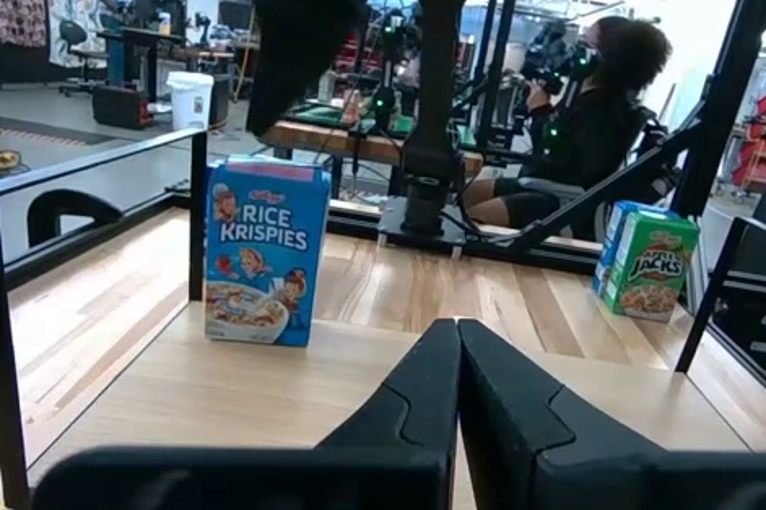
To grab the blue cardboard cereal box located at (267, 192), do I steer left or right?
Answer: left
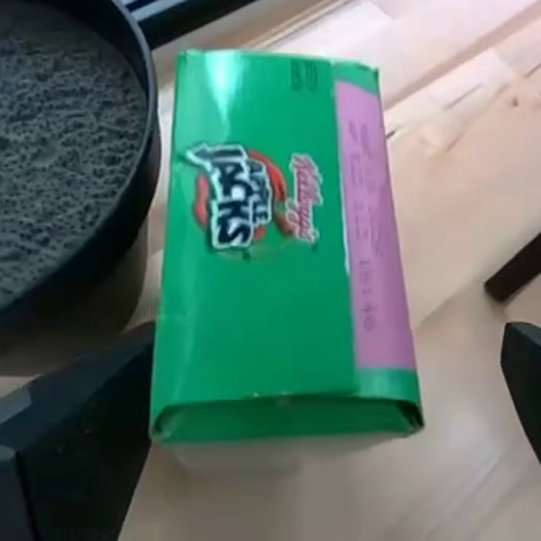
To grab the green cereal box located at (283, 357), do I steer left or right?
Answer: left
